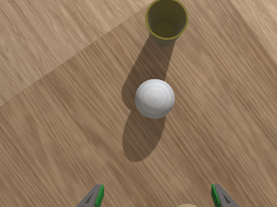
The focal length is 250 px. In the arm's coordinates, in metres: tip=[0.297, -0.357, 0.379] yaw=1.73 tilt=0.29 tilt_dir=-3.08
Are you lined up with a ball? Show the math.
Ball: pixel (154, 98)
Spot straight below the gripper: (152, 137)
Offset right in the picture ≈ 0.004 m
Offset up in the picture ≈ 0.066 m
Picture right, in the arm's axes = (cos(yaw), sin(yaw)) = (cos(1.73), sin(1.73)) = (-0.159, 0.987)
Picture up, in the arm's axes = (-sin(yaw), cos(yaw)) = (-0.987, -0.159)
Move = offset right · picture right + offset up · picture up = 0.004 · (-0.159, 0.987) + 0.066 · (-0.987, -0.159) = (-0.066, -0.007) m
New position = tip + move = (0.297, -0.357) + (-0.066, -0.007) = (0.231, -0.364) m
Length of the move = √((-0.066)² + (-0.007)²) = 0.066 m
Lined up (within 0.02 m)? 0.066 ≥ 0.02, so no
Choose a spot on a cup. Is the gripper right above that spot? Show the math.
Cup: pixel (166, 21)
Spot straight below the gripper: (152, 137)
Offset right in the picture ≈ 0.026 m
Offset up in the picture ≈ 0.210 m
Picture right, in the arm's axes = (cos(yaw), sin(yaw)) = (cos(1.73), sin(1.73)) = (-0.159, 0.987)
Picture up, in the arm's axes = (-sin(yaw), cos(yaw)) = (-0.987, -0.159)
Move = offset right · picture right + offset up · picture up = 0.026 · (-0.159, 0.987) + 0.210 · (-0.987, -0.159) = (-0.211, -0.008) m
New position = tip + move = (0.297, -0.357) + (-0.211, -0.008) = (0.086, -0.365) m
Length of the move = √((-0.211)² + (-0.008)²) = 0.211 m
Lined up (within 0.02 m)? 0.211 ≥ 0.02, so no
